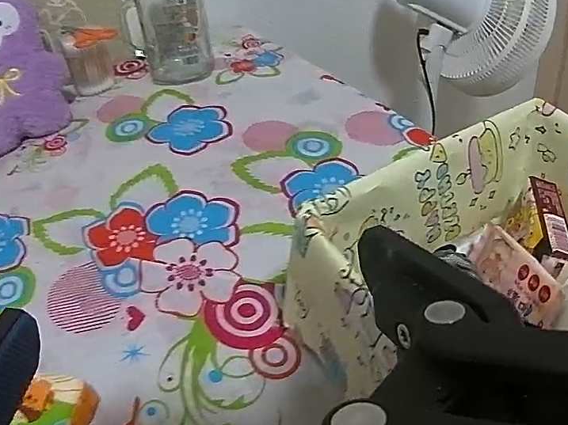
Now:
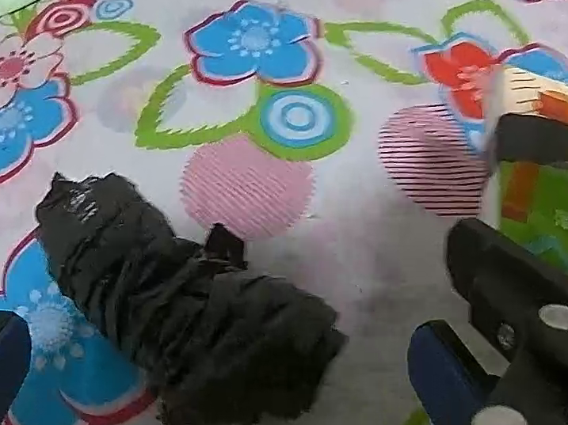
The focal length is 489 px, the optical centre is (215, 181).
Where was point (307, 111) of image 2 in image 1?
[12, 285]
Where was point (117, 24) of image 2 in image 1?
out of view
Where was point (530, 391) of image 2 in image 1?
on the gripper
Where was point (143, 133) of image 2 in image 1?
out of view
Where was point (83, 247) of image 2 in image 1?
out of view
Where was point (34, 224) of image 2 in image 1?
out of view
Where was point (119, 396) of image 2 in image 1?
out of view
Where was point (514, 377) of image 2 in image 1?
on the gripper
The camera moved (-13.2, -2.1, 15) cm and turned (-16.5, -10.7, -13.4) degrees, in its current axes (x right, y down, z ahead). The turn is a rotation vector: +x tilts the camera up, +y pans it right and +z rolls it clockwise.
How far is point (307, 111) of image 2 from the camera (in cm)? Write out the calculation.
In image 1: (12, 285)
Lens distortion: too large to triangulate
Estimated depth ≈ 22.1 cm
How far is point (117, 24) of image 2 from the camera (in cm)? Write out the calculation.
In image 1: out of view, so can't triangulate
Estimated depth ≈ 28.9 cm
